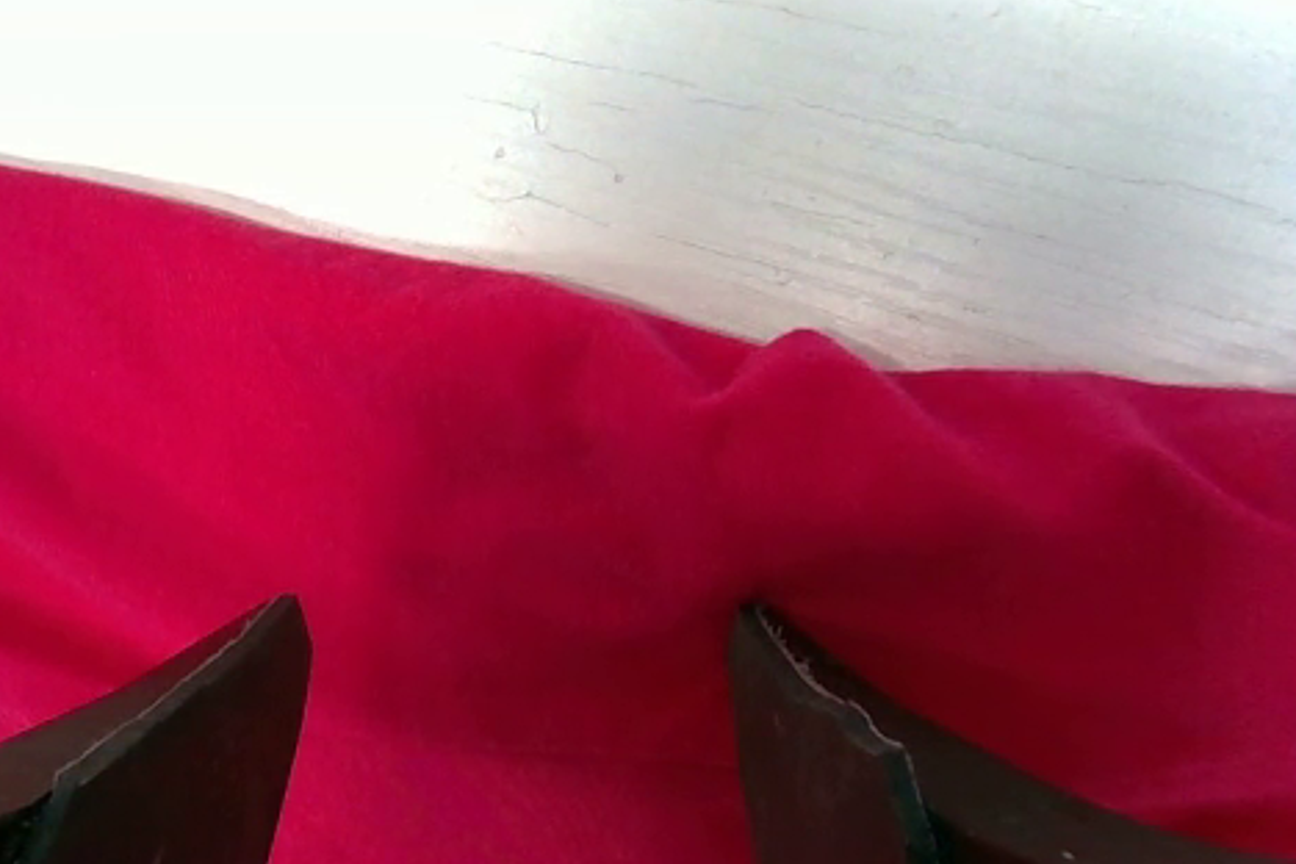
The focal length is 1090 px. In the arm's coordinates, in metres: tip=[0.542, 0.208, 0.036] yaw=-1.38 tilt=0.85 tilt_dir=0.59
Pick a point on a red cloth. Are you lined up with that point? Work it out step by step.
Red cloth: at (18, 425)
Spot straight below the gripper: (534, 621)
Gap right in the image ≈ -0.104 m
Gap up in the image ≈ 0.025 m
Image right, in the arm's axes = (cos(yaw), sin(yaw)) = (cos(-1.38), sin(-1.38)) = (0.190, -0.982)
Image up, in the arm's axes = (-sin(yaw), cos(yaw)) = (0.982, 0.190)
Move = gap right × image right + gap up × image up = -0.104 × (0.190, -0.982) + 0.025 × (0.982, 0.190) = (0.005, 0.107) m
New position = tip + move = (0.542, 0.208) + (0.005, 0.107) = (0.547, 0.315) m
Length of the move = √(0.005² + 0.107²) = 0.107 m
Lined up (within 0.02 m)? 0.107 ≥ 0.02, so no
